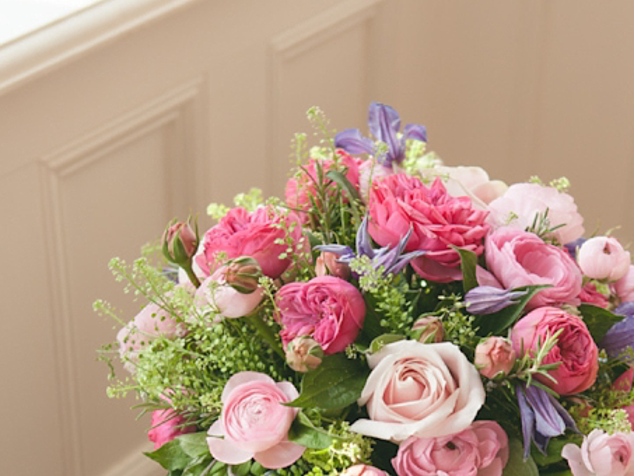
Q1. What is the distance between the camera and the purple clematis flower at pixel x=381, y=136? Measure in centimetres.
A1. 138.6 centimetres.

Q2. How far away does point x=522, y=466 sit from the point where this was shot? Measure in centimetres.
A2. 129.8 centimetres.

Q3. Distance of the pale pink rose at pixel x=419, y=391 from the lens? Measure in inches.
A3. 49.7 inches.

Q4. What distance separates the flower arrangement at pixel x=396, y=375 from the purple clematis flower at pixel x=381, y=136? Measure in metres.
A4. 0.205 metres.

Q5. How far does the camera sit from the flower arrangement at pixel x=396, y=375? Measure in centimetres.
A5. 126.2 centimetres.

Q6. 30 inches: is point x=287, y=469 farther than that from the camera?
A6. Yes.

